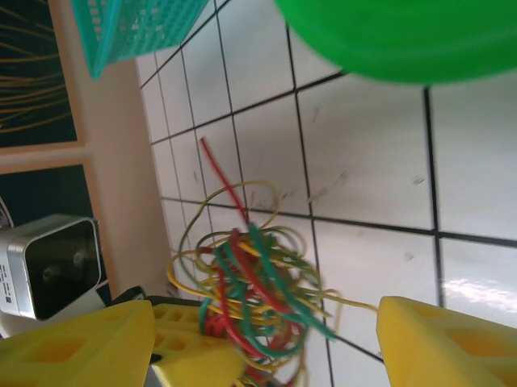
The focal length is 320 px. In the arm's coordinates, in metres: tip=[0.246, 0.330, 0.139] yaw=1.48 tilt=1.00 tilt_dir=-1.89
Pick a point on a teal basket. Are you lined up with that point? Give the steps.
Teal basket: pixel (119, 30)
Spot straight below the gripper: (473, 224)
Error right in the picture ~ -0.250 m
Error up in the picture ~ 0.127 m
Picture right, in the arm's axes = (cos(yaw), sin(yaw)) = (cos(1.48), sin(1.48)) = (0.091, 0.996)
Picture up, in the arm's axes = (-sin(yaw), cos(yaw)) = (-0.996, 0.091)
Move = error right * picture right + error up * picture up = -0.250 * (0.091, 0.996) + 0.127 * (-0.996, 0.091) = (-0.149, -0.237) m
New position = tip + move = (0.246, 0.330) + (-0.149, -0.237) = (0.097, 0.093) m
Distance to move = sqrt((-0.149)**2 + (-0.237)**2) = 0.280 m
Lined up (within 0.02 m)? 0.280 >= 0.02, so no
